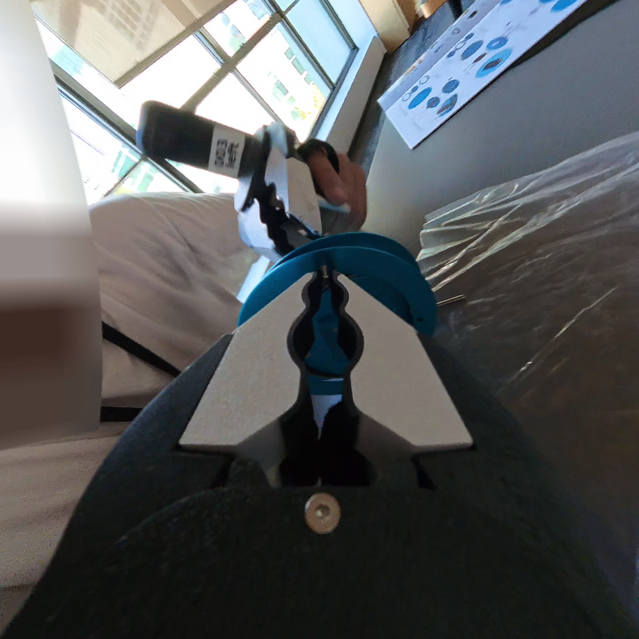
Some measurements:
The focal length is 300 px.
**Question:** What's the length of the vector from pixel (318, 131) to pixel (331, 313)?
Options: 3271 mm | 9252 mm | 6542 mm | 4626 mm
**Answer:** 3271 mm

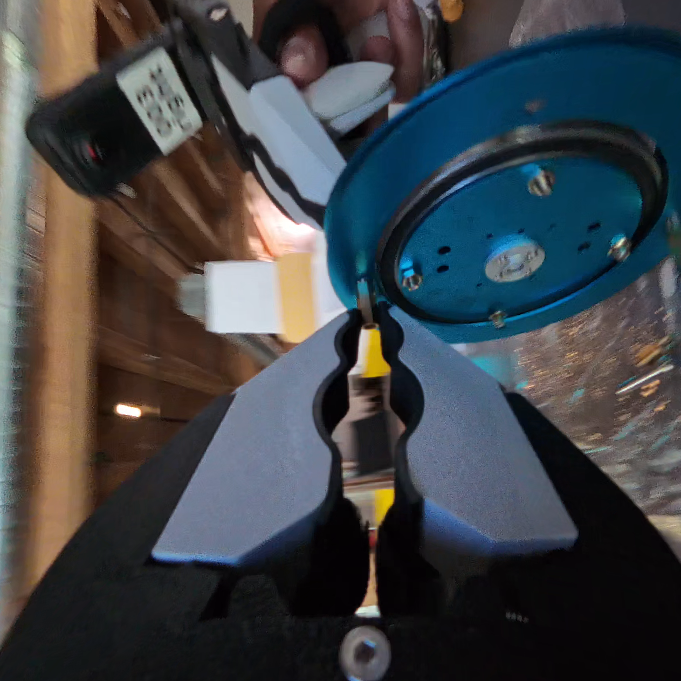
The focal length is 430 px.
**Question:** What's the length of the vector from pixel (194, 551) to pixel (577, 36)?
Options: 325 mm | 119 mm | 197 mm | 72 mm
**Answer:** 119 mm

